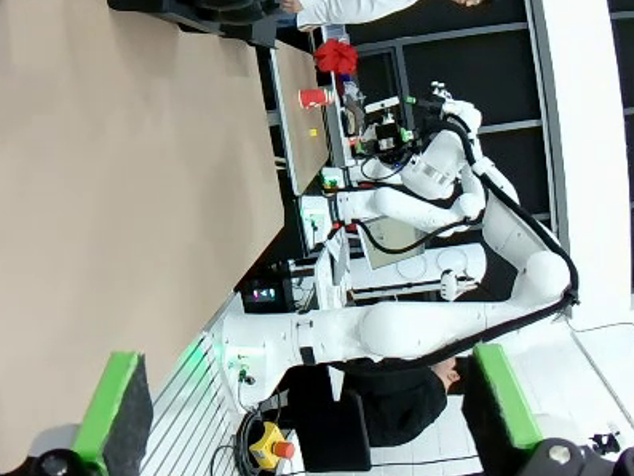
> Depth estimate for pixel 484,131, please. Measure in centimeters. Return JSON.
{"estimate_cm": 493.3}
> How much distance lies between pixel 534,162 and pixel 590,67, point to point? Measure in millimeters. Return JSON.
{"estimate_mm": 1038}
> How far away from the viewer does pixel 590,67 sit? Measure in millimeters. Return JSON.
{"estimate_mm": 4193}
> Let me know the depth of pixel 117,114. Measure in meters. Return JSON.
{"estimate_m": 0.557}
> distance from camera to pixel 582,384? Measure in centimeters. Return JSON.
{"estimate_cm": 397.8}
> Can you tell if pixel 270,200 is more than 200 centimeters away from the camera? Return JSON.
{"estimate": false}
